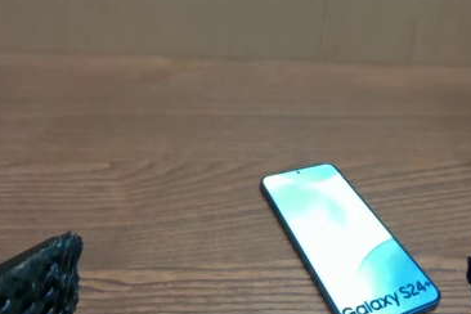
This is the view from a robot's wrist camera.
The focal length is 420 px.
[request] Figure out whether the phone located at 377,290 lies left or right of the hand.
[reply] right
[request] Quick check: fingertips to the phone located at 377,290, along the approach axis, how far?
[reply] 12.8 cm
